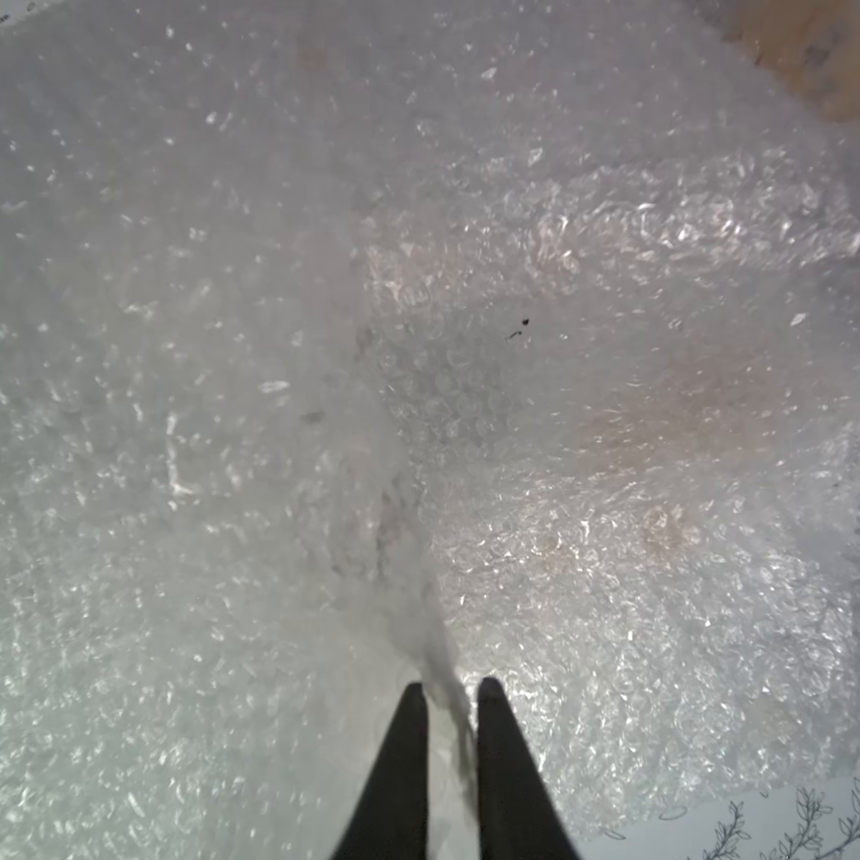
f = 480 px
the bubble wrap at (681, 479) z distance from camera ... 192 millimetres
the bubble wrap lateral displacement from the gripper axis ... Right 92 millimetres
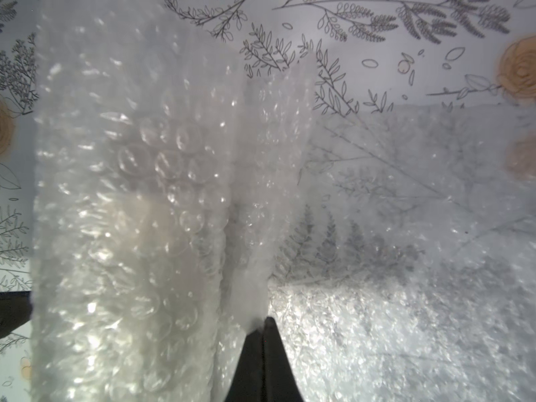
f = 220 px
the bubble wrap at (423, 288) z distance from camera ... 122 millimetres
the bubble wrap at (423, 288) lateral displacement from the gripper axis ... Right 87 millimetres
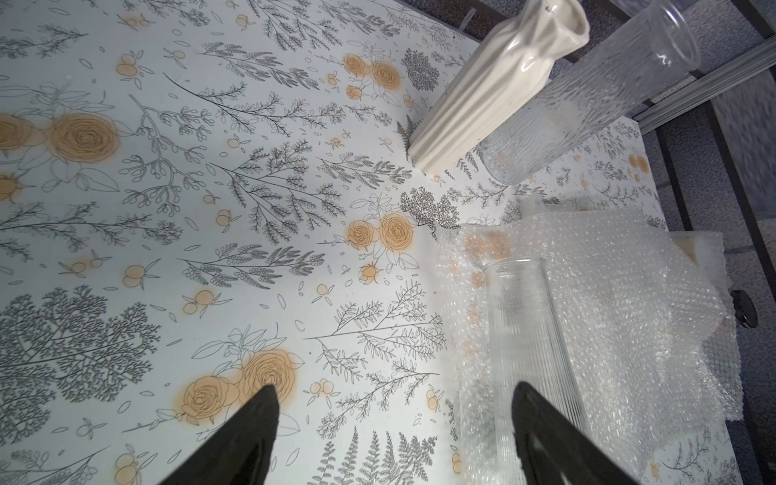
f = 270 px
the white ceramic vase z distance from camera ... 205 millimetres
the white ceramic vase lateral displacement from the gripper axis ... Right 86 millimetres
